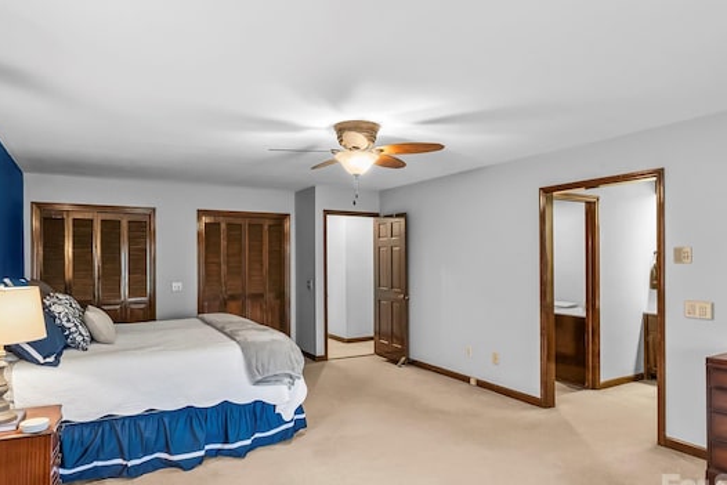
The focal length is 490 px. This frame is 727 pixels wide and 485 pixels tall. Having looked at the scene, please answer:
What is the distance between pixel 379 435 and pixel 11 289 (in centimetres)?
263

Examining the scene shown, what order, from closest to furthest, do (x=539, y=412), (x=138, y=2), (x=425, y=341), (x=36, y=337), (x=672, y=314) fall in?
1. (x=138, y=2)
2. (x=36, y=337)
3. (x=672, y=314)
4. (x=539, y=412)
5. (x=425, y=341)

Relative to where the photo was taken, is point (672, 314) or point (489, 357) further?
point (489, 357)

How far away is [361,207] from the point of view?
6.82m

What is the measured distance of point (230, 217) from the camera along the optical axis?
21.1 feet

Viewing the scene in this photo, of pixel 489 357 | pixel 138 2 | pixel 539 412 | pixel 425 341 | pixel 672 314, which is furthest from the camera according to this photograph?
pixel 425 341

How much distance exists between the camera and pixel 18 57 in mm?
2316

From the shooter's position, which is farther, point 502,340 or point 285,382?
point 502,340

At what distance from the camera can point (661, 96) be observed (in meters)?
2.93

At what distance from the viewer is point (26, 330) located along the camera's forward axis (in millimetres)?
2325

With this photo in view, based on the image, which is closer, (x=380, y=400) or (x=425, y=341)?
(x=380, y=400)

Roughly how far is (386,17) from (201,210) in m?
4.80

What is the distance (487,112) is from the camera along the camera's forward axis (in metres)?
3.21

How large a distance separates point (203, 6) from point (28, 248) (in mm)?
4668

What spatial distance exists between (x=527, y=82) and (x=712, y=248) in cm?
181

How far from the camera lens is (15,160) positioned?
469 centimetres

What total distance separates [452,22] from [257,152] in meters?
2.68

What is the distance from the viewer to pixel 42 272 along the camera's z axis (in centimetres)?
537

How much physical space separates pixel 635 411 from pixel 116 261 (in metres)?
5.67

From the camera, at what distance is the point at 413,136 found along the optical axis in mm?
3772

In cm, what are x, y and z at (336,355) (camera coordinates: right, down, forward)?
(-38, 160, 685)

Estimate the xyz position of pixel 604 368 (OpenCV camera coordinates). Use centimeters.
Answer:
(255, 133, 515)

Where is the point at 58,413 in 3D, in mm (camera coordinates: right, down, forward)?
(-1715, 966, 2721)
